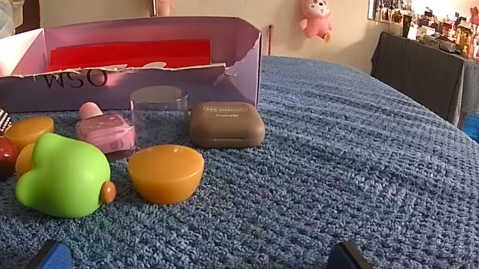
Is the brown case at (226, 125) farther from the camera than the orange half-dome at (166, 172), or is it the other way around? The brown case is further away.
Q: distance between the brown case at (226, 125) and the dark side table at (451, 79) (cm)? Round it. I'd say 120 centimetres.
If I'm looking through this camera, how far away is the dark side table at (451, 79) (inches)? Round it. Roughly 34 inches.
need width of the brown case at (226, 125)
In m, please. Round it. Close to 0.05 metres.
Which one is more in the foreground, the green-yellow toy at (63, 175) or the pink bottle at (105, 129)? It's the green-yellow toy.
